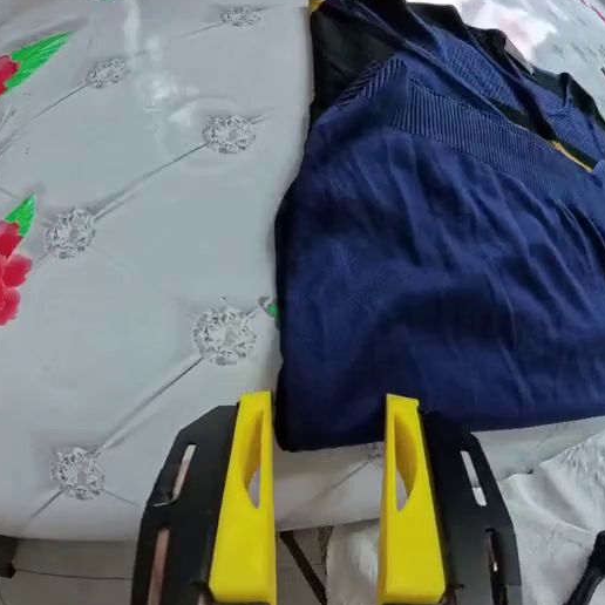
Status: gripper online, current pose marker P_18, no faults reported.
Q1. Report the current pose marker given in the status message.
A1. The current pose marker is P_18.

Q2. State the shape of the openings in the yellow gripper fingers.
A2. Elongated and curved, like half-ovals

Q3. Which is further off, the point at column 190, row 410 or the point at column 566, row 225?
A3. the point at column 566, row 225

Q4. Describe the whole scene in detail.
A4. A folded navy blue knit garment lies on a shiny white surface printed with a diamond-like tufted pattern and red flowers with green leaves. More dark clothing is visible behind it, and a white cloth is at the lower right. A gripper with two yellow and black fingers reaches in from the bottom edge.

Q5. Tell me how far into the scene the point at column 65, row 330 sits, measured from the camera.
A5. 18.8 centimeters

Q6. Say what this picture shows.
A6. A gripper with yellow and black fingers is positioned in front of dark blue folded clothing on a glossy, flower-printed white surface.

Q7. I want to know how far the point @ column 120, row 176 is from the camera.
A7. 21.9 centimeters

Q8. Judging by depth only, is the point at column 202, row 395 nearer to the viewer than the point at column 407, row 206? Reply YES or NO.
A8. YES

